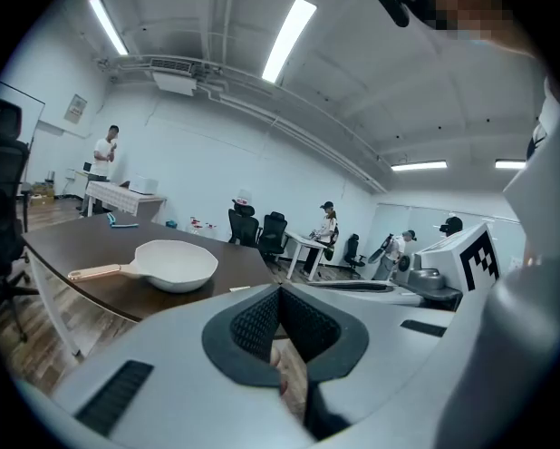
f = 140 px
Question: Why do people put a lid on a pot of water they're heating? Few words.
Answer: To trap heat so it boils faster

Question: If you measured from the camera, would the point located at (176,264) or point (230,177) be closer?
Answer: the point located at (176,264)

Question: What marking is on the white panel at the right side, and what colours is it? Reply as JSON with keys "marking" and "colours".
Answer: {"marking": "blocky square fiducial-style tag", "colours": ["black", "white"]}

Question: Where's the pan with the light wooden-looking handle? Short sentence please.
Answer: It's on top of the dark brown table.

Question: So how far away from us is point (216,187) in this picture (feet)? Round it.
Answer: 9 feet

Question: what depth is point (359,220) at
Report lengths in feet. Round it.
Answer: 15 feet

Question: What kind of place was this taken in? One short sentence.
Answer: It's a large indoor room with white walls, office chairs and several tables, like a lab or workshop.

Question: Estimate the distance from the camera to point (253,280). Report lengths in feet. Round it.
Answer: 2 feet

